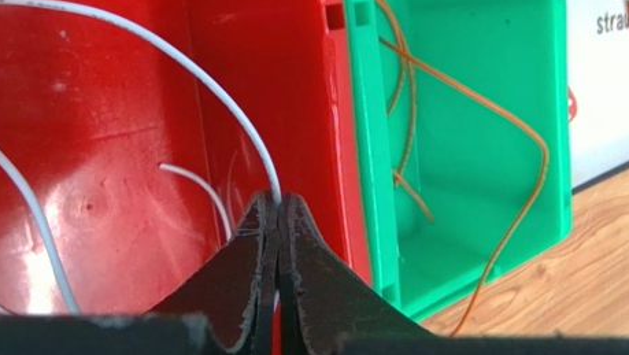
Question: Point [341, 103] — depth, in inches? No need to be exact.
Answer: 7

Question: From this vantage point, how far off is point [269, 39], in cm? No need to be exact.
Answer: 18

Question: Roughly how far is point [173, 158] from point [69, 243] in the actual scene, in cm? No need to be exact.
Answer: 5

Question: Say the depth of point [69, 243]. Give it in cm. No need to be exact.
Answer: 20

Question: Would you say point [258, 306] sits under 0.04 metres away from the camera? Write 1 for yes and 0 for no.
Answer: 0

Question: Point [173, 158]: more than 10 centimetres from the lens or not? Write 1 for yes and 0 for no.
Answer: 1

